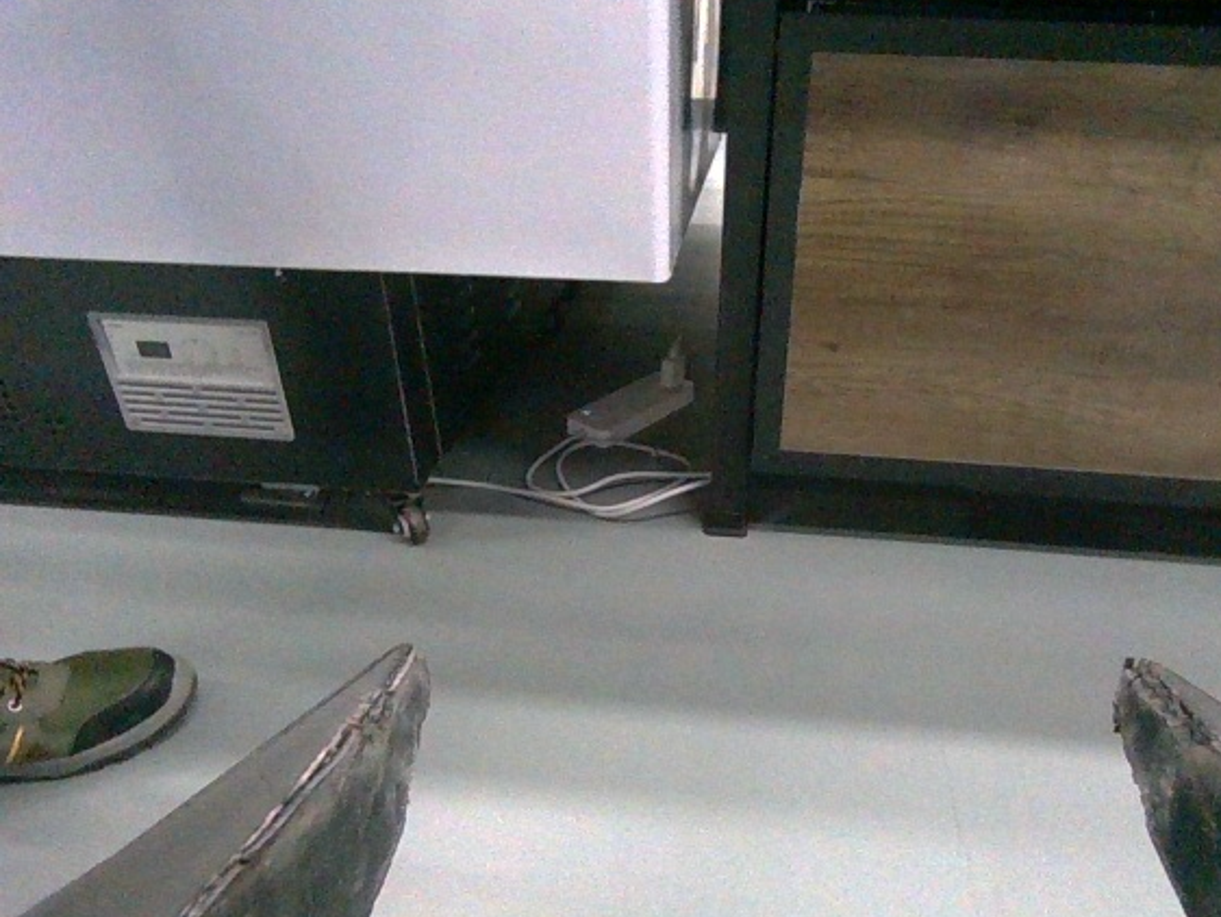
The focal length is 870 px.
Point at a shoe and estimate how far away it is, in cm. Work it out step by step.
Location: (87, 705)
Endpoints: (91, 650), (102, 765)
Apparent size = sqrt((102 - 91)^2 + (765 - 650)^2) = 116 px
Real size ≈ 10.1 cm
Distance = focal length * real size / apparent size = 870 * 10.1 / 116 = 75.8 cm
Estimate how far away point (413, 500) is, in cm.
99.2
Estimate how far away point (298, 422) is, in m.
0.954
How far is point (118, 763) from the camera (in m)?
0.743
